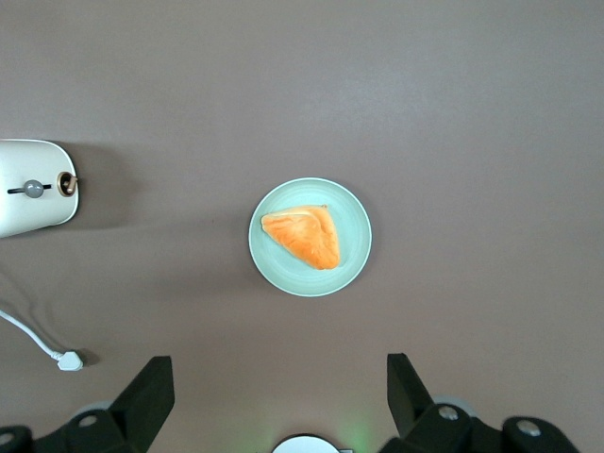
[request] Let's figure out how wide the plated pastry is. (in meters)
[reply] 0.098 meters.
[request] How far from the camera would you say the plated pastry is? (in meters)
[reply] 0.572 meters.
